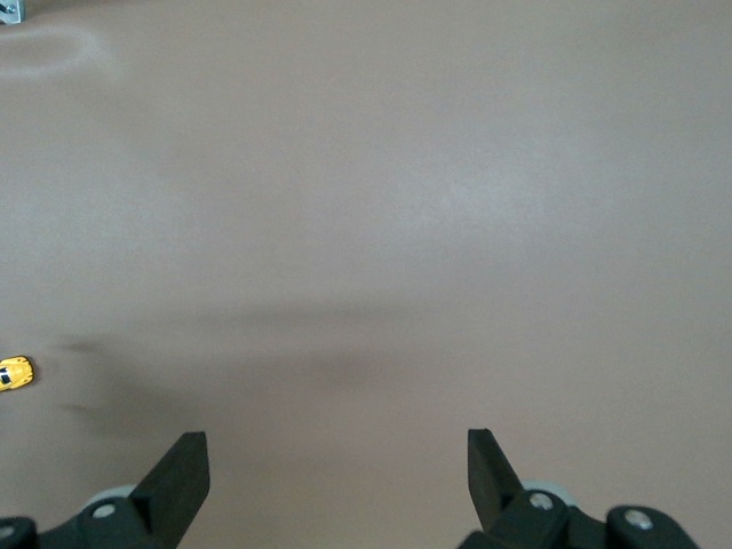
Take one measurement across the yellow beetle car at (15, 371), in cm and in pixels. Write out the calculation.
Physical size ~ 4.6 cm
Opposite edges: (13, 357), (18, 387)
Size in pixels = sqrt((18 - 13)**2 + (387 - 357)**2) = 30 px
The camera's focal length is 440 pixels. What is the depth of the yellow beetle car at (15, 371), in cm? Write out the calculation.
Depth = focal length * physical size / size in pixels = 440 * 4.6 / 30 = 67.5 cm
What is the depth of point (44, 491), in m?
0.70
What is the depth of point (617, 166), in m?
0.58
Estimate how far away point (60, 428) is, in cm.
69.3
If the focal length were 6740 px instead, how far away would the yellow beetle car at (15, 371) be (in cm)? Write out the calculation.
Depth = focal length * physical size / size in pixels = 6740 * 4.6 / 30 = 1033.5 cm
